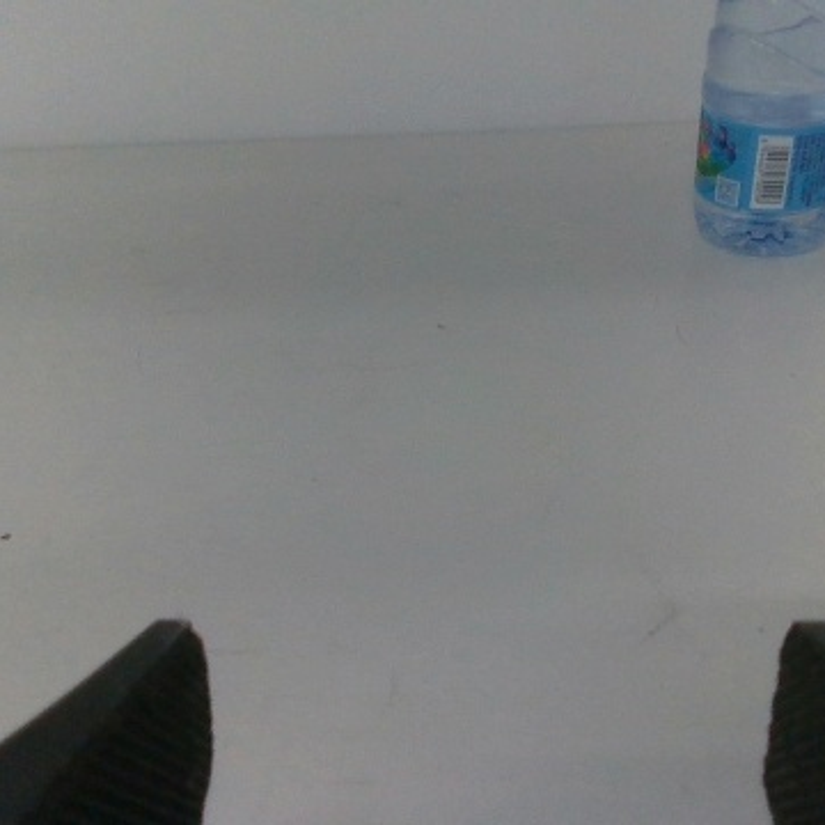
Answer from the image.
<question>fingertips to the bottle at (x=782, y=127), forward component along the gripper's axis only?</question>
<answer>Approx. 35.1 centimeters</answer>
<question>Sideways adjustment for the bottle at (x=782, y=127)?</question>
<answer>Right by 13.7 centimeters</answer>
